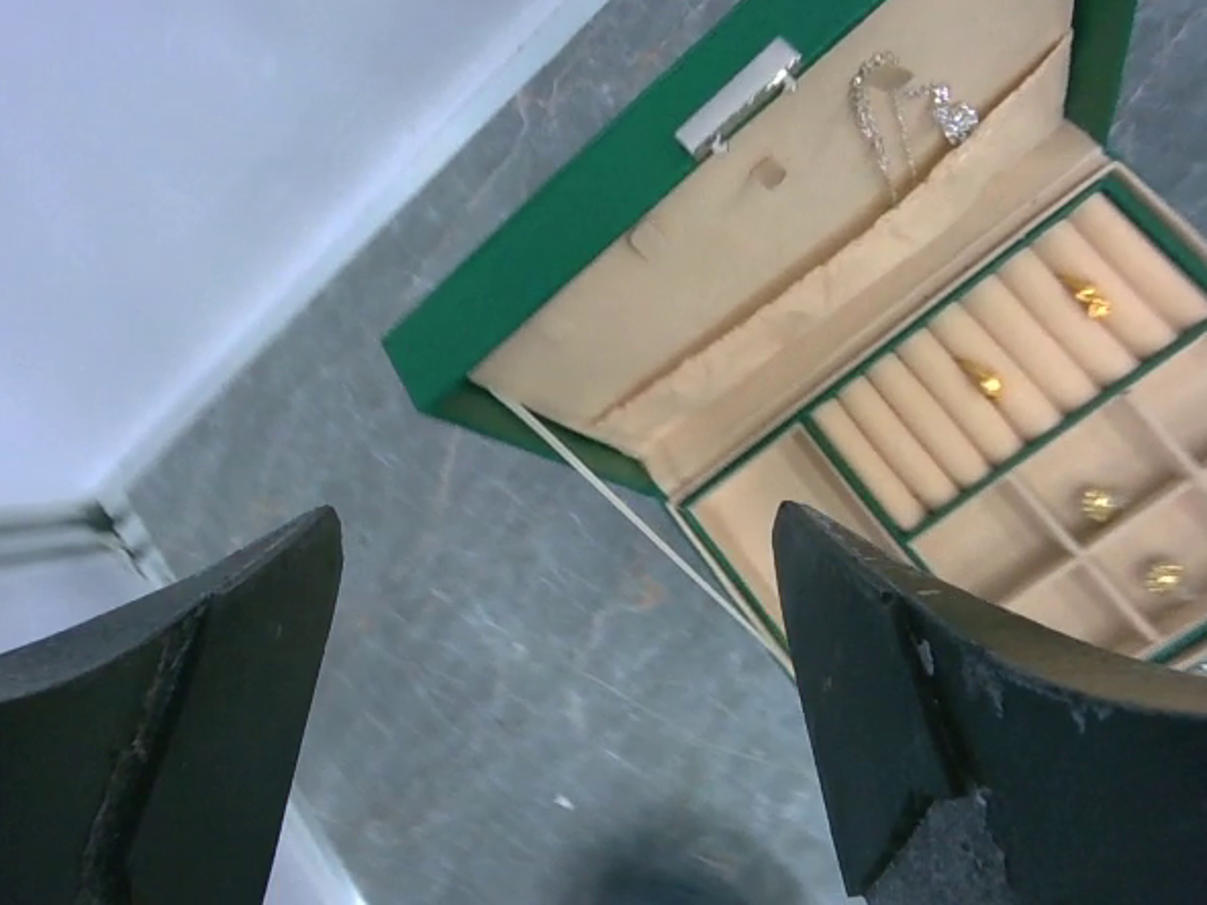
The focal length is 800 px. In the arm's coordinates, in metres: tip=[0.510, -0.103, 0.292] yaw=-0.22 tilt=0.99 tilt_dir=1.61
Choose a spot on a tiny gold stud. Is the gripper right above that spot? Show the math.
Tiny gold stud: pixel (987, 378)
Going straight down, the gripper lands at: (743, 493)
Offset right in the picture ~ 0.098 m
Offset up in the picture ~ 0.046 m
Picture right, in the arm's axes = (cos(yaw), sin(yaw)) = (cos(-0.22), sin(-0.22)) = (0.976, -0.218)
Picture up, in the arm's axes = (-sin(yaw), cos(yaw)) = (0.218, 0.976)
Move = offset right * picture right + offset up * picture up = 0.098 * (0.976, -0.218) + 0.046 * (0.218, 0.976) = (0.106, 0.024) m
Target = tip + move = (0.510, -0.103) + (0.106, 0.024) = (0.616, -0.079) m
Distance to move = sqrt(0.106**2 + 0.024**2) = 0.109 m
Lined up (within 0.02 m)? 0.109 >= 0.02, so no
